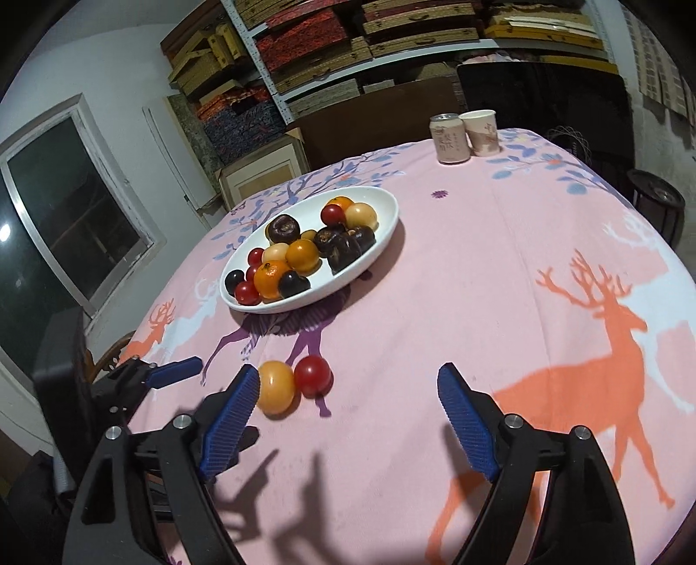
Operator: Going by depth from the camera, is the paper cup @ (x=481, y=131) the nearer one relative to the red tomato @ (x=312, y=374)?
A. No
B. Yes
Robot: A
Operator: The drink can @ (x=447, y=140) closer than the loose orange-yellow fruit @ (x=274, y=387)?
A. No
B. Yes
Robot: A
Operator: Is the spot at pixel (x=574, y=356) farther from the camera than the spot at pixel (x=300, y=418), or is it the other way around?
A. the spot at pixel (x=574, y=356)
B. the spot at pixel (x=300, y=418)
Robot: B
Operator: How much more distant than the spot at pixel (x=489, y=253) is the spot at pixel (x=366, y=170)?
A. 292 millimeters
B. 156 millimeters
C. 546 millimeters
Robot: A
